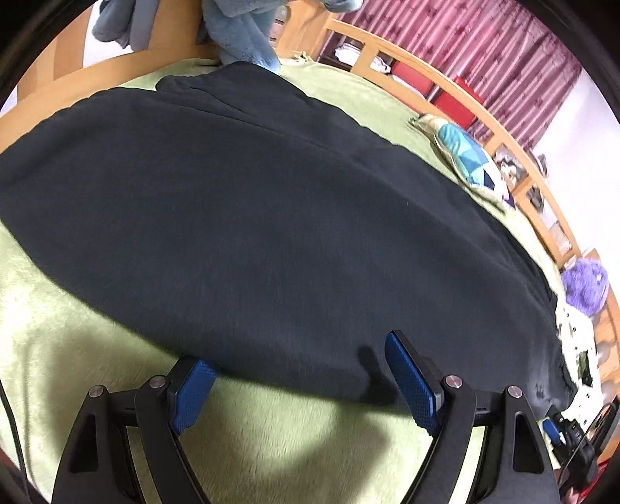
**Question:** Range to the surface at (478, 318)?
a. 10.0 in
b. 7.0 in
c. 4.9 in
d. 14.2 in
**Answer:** b

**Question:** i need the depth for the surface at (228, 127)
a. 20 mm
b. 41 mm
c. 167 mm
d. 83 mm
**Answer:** c

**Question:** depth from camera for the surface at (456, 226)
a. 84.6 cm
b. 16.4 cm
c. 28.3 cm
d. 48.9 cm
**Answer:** c

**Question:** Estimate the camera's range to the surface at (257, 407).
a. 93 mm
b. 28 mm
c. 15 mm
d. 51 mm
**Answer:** a

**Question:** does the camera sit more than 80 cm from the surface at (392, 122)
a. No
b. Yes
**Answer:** a

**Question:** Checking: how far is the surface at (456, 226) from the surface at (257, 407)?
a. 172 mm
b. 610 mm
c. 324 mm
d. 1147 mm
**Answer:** c

